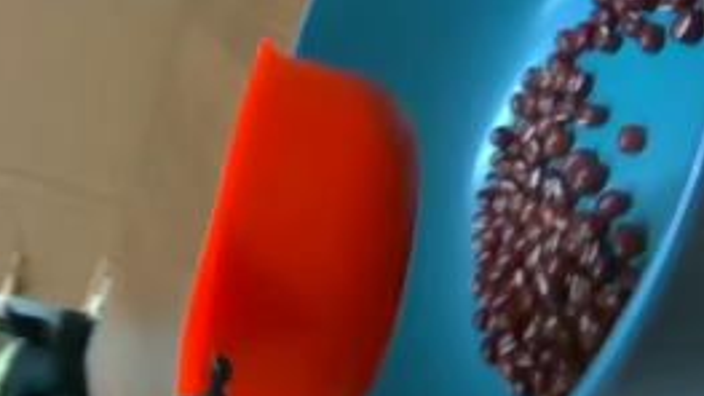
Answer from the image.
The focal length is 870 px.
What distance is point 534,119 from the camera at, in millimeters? 248 mm
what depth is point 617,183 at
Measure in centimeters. 21.9 cm
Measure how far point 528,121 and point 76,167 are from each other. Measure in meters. 0.782 m
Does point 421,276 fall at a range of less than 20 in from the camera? yes
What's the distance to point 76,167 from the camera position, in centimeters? 94.6 cm
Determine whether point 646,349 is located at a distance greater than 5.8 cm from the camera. yes
